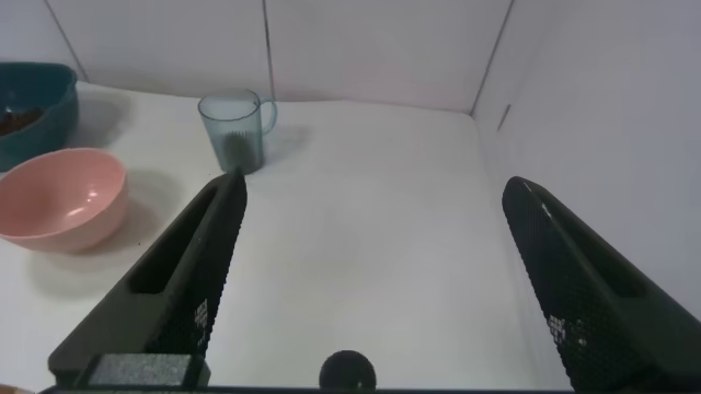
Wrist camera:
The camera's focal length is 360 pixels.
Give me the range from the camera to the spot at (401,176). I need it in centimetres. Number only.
57.9

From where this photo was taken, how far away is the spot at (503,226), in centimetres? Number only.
52.3

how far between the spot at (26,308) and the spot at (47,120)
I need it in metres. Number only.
0.271

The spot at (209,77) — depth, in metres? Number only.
0.709

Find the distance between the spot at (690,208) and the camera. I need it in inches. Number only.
9.6

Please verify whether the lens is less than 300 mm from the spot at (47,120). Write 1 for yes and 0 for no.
0

